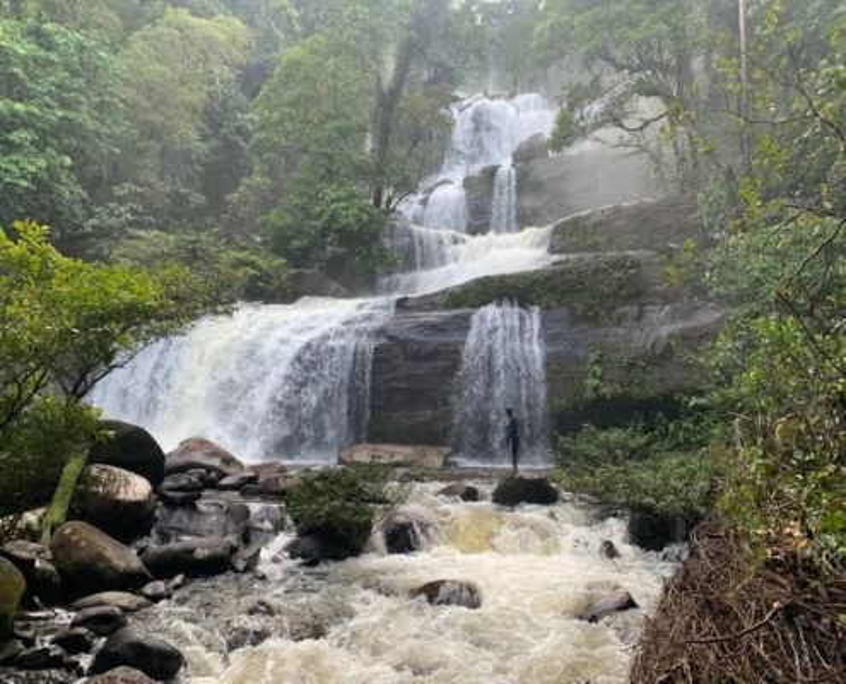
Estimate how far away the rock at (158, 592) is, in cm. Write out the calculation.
Edges: (140, 591), (173, 591)
True span: about 41.9 cm
Span in pixels = 173 - 140 = 33 px
Focal length: about 640 px
Depth = focal length * true span / span in pixels = 640 * 41.9 / 33 = 812.6 cm
